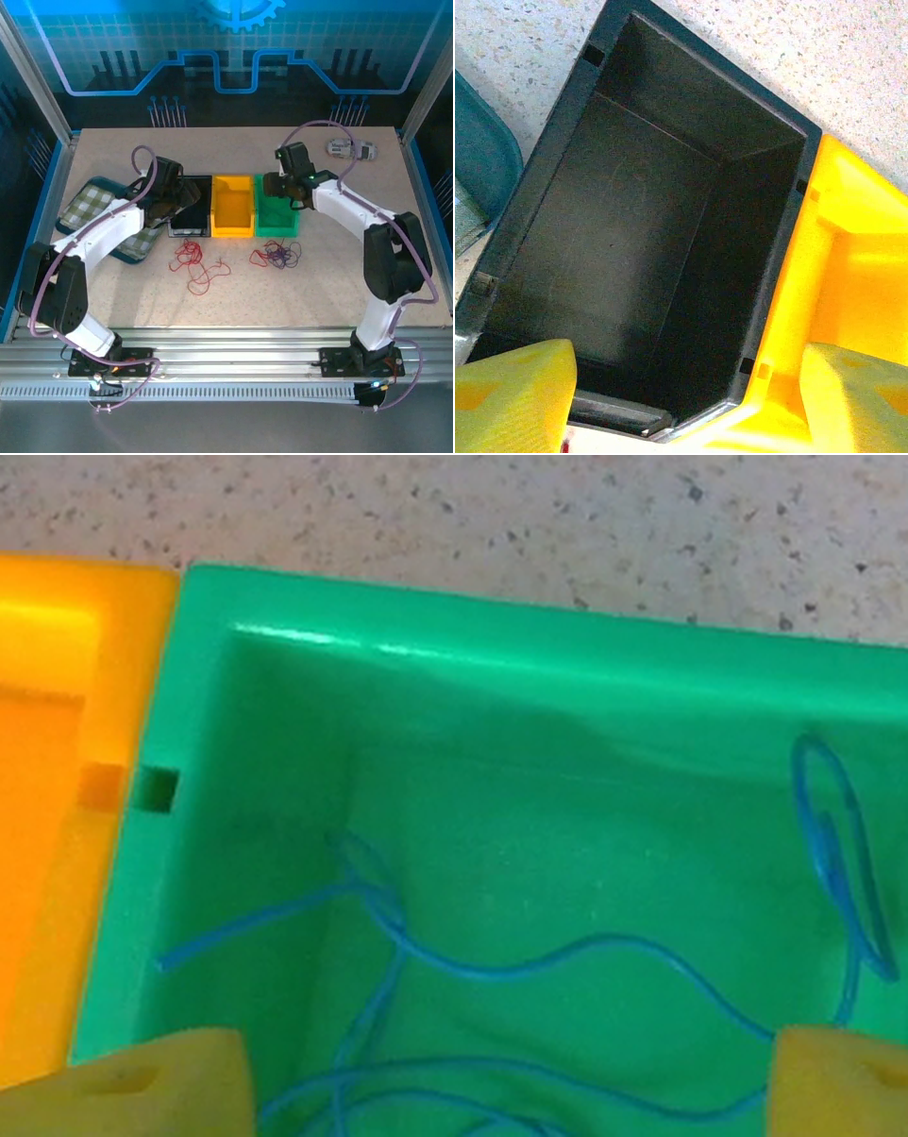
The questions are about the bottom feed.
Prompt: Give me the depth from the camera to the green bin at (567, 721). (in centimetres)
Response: 16.5

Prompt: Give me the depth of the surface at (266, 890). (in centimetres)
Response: 17.6

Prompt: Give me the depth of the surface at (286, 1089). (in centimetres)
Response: 20.4

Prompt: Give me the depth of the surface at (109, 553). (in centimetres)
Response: 24.3

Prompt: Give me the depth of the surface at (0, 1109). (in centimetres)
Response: 7.8

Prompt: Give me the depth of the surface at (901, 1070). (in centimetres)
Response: 8.1

